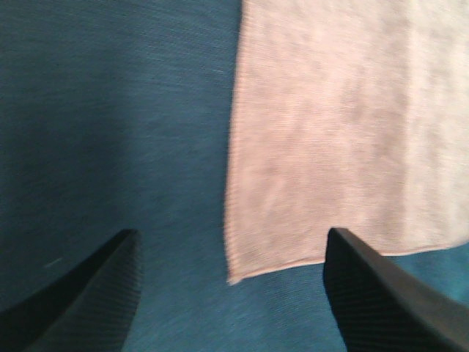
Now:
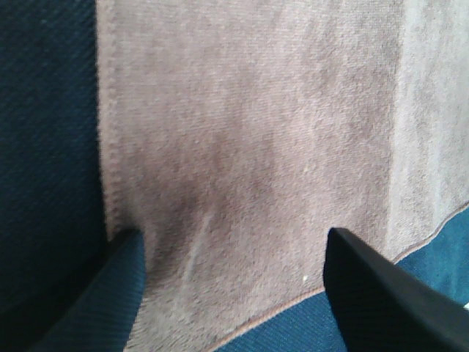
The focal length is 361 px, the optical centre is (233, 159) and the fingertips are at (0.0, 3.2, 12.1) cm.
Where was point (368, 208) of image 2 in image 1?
[389, 205]
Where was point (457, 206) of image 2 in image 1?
out of view
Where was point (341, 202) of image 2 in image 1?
[368, 197]
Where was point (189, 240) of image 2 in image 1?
[271, 192]
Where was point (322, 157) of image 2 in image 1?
[355, 163]
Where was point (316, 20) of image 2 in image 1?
[352, 79]
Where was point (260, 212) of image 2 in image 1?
[312, 189]
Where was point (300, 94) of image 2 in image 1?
[339, 120]
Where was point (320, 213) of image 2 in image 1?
[353, 201]
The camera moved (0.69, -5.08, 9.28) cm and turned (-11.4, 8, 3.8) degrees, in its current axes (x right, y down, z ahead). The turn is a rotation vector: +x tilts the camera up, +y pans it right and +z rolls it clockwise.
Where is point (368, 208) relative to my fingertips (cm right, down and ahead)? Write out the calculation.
Match in image 1: (389, 205)
Lens distortion: small
Without the rotation = (389, 205) rotated by (11.4, -8, -3.8) degrees = (332, 124)
Shift in y = 124 − 208 = -84 px
Pixels from centre = 124 − 159 = -35 px
Depth = (focal length × move down − pixels from centre × move ahead) / shift = (361 × (-5.08) − (-35) × 9.28) / (-84) = (-1833.88 − (-324.8)) / (-84) = -1509.08 / (-84) = 18.0 cm
Right of the camera = (x − centre x) × depth / focal length = (368 − 233) × 18.0 / 361 = 6.7 cm
Down from the camera = (y − centre y) × depth / focal length = (208 − 159) × 18.0 / 361 = 2.4 cm
From the fingertips = (right, down, depth) − fingertips = (6.7, 2.4, 18.0) − (0.0, 3.2, 12.1) = (6.7, -0.8, 5.9) cm
Between the fingers? no
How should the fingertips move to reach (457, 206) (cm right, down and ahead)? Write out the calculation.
Match in image 1: out of view, so can't triangulate
Estimated depth ≈ 25.8 cm
Right of the camera = (x − centre x) × depth / focal length = (457 − 233) × 25.8 / 361 = 16.0 cm
Down from the camera = (y − centre y) × depth / focal length = (206 − 159) × 25.8 / 361 = 3.4 cm
From the fingertips = (right, down, depth) − fingertips = (16.0, 3.4, 25.8) − (0.0, 3.2, 12.1) = (16.0, 0.2, 13.7) cm
Between the fingers? no
